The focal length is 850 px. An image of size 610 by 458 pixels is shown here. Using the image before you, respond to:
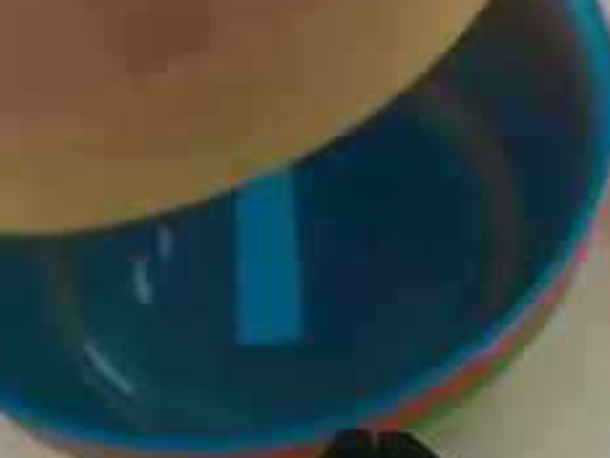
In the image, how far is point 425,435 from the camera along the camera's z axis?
16.6cm

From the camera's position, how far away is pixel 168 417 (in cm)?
16.1

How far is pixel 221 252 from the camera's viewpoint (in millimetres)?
180

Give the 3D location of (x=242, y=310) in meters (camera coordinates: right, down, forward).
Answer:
(-0.013, 0.017, 0.173)

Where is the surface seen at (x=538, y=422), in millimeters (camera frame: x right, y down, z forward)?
(45, 38, 161)

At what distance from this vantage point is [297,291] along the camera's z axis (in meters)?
0.173

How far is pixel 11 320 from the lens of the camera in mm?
160

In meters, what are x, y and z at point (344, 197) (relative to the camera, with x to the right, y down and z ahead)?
(0.008, -0.006, 0.180)

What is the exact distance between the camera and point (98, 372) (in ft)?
0.543

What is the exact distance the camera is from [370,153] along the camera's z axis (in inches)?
7.11

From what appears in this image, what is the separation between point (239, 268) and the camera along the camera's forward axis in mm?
178

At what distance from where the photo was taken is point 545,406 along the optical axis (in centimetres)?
16.2
